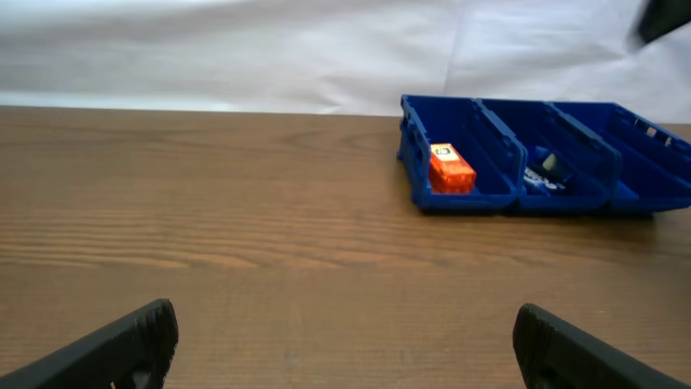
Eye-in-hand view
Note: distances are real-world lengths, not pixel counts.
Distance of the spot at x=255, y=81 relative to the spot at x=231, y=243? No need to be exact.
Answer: 32 cm
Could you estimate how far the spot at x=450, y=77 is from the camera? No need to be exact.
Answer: 56 cm
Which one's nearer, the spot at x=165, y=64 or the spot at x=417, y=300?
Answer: the spot at x=417, y=300
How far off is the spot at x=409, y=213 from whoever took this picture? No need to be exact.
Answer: 39 cm
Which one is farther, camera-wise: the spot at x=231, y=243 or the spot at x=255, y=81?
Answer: the spot at x=255, y=81
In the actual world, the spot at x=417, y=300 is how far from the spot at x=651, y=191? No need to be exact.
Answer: 33 cm
